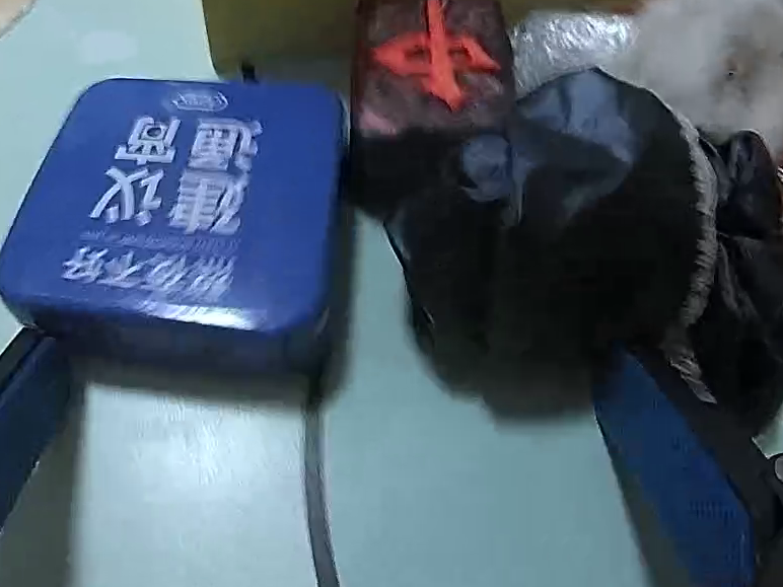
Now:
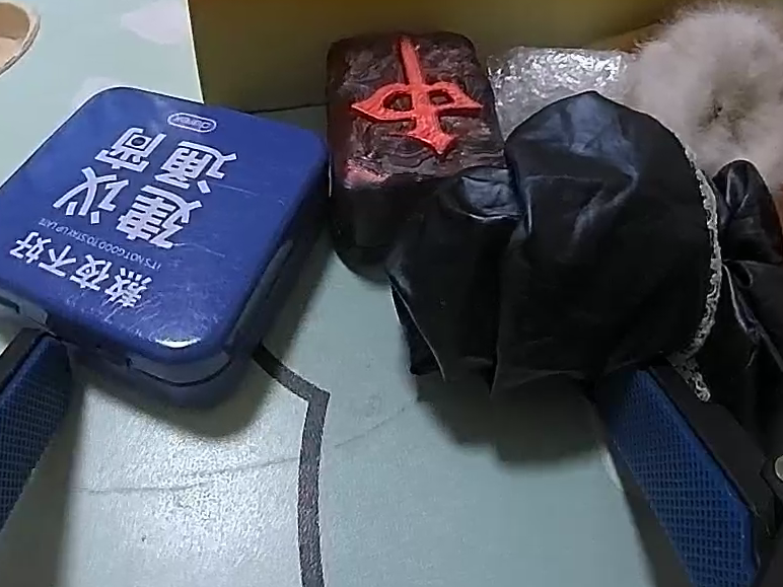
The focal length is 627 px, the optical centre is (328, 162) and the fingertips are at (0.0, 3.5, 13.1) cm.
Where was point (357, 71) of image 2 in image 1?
[382, 23]
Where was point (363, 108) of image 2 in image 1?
[384, 60]
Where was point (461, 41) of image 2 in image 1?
out of view
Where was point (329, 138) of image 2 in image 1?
[350, 89]
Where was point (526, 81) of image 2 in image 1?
[541, 42]
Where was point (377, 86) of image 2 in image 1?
[400, 39]
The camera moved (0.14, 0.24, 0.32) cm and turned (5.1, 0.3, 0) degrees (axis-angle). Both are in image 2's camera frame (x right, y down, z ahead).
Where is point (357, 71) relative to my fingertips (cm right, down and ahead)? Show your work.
Same point in image 1: (382, 23)
Lens distortion: too large to triangulate
Estimated depth ≈ 14.9 cm
Right of the camera = (x − centre x) × depth ÷ focal length = (357 − 328) × 14.9 ÷ 627 = 0.7 cm
Down from the camera = (y − centre y) × depth ÷ focal length = (71 − 162) × 14.9 ÷ 627 = -2.2 cm
From the fingertips = (right, down, depth) − fingertips = (0.7, -2.2, 14.9) − (0.0, 3.5, 13.1) = (0.7, -5.7, 1.8) cm
Is that point where the fingertips would close? no
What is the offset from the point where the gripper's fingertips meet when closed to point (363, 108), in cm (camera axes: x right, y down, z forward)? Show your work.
Same point in image 1: (384, 60)
Lens distortion: too large to triangulate
Estimated depth ≈ 13.8 cm
Right of the camera = (x − centre x) × depth ÷ focal length = (363 − 328) × 13.8 ÷ 627 = 0.8 cm
Down from the camera = (y − centre y) × depth ÷ focal length = (108 − 162) × 13.8 ÷ 627 = -1.2 cm
From the fingertips = (right, down, depth) − fingertips = (0.8, -1.2, 13.8) − (0.0, 3.5, 13.1) = (0.8, -4.7, 0.7) cm
Is that point where the fingertips would close? no
